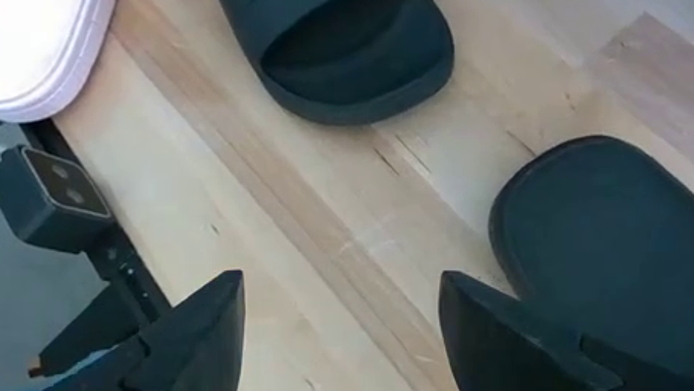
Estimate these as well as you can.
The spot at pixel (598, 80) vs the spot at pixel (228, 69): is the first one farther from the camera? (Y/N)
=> N.
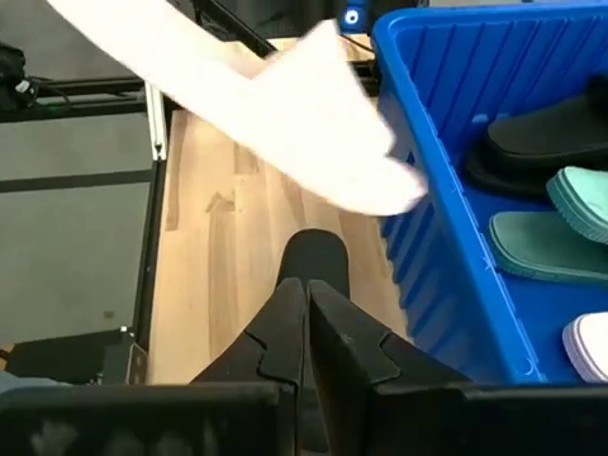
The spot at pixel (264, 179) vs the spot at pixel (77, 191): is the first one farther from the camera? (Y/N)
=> N.
